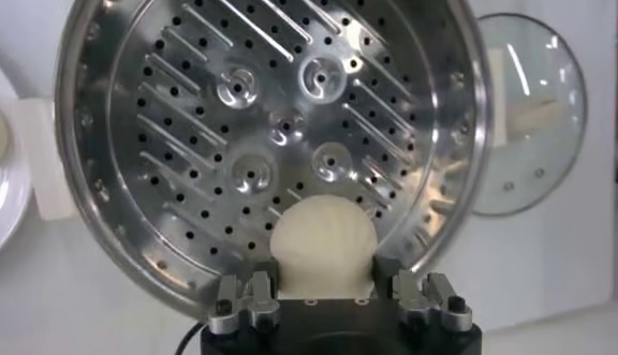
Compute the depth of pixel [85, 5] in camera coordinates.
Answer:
Roughly 20.6cm.
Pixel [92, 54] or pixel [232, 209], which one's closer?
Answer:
Pixel [92, 54] is nearer.
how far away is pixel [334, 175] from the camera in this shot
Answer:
Roughly 31.7cm from the viewpoint.
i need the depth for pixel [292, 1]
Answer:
I'd estimate 29.6cm.
